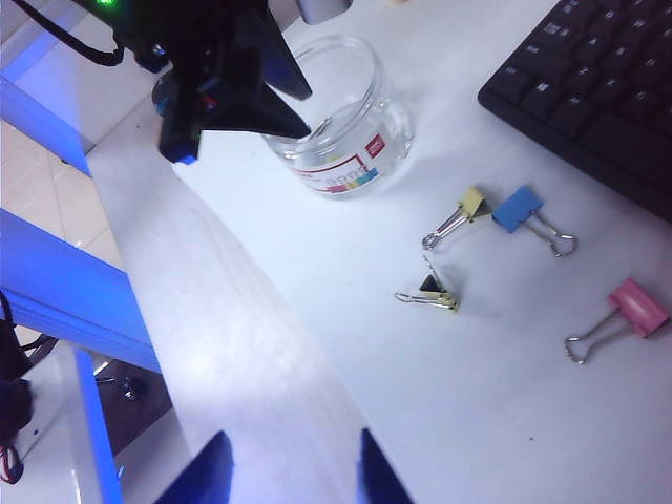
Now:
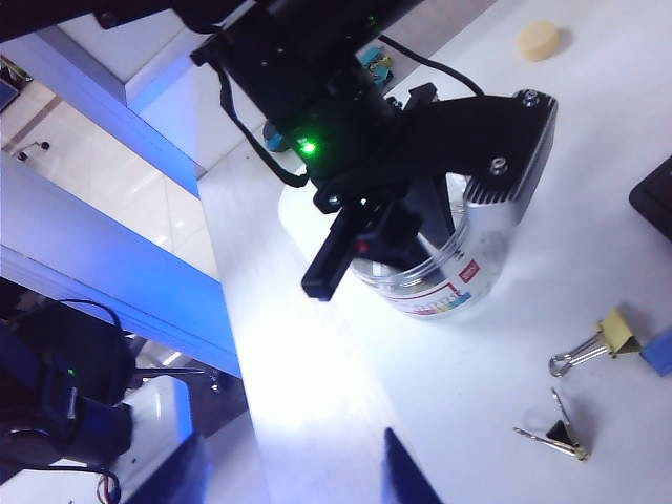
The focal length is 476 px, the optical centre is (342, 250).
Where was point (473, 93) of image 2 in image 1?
hidden
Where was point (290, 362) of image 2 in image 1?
[196, 307]
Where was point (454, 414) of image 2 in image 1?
[346, 301]
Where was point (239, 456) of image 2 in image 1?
[162, 459]
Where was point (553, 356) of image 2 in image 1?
[426, 236]
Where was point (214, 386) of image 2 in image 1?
[128, 393]
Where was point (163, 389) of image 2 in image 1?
[63, 357]
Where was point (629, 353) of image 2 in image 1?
[482, 216]
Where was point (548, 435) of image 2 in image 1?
[421, 288]
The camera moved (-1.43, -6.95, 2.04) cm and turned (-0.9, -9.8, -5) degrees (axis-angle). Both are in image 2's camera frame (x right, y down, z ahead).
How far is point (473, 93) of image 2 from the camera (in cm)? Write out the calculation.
In image 1: hidden, so can't triangulate
Depth by eye: about 41.9 cm
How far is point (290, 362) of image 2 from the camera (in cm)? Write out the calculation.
In image 1: (196, 307)
Lens distortion: small
Corrected for the turn = (196, 307) rotated by (0.9, 9.8, 5) degrees = (278, 288)
Parallax in y = 288 - 362 = -74 px
Pixels from centre = 288 - 250 = 38 px
Depth = (focal length * move down - pixels from centre * move ahead) / parallax = (476 * (-6.95) - 38 * 2.04) / (-74) = (-3308.2 - 77.52) / (-74) = -3385.72 / (-74) = 45.8 cm
